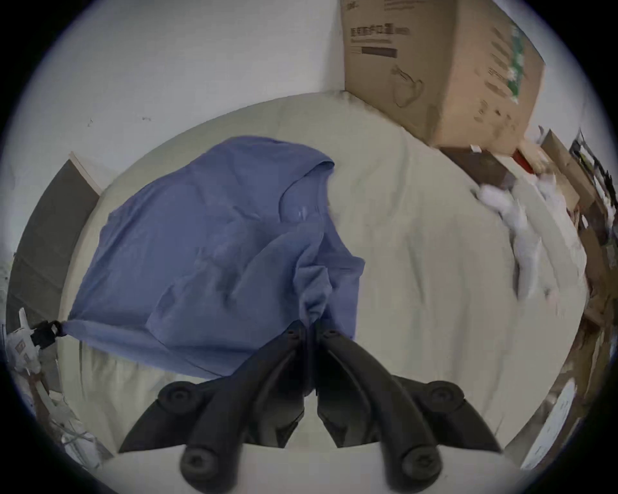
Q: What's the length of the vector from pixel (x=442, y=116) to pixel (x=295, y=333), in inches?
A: approx 18.5in
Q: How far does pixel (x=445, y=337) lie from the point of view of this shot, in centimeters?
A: 14.1cm or so.
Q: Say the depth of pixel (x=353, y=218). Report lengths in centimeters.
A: 22.6cm, roughly.
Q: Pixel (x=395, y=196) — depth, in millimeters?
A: Estimated at 242mm.
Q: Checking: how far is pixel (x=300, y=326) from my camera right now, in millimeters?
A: 96mm from the camera.
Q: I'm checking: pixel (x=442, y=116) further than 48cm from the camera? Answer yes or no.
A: no
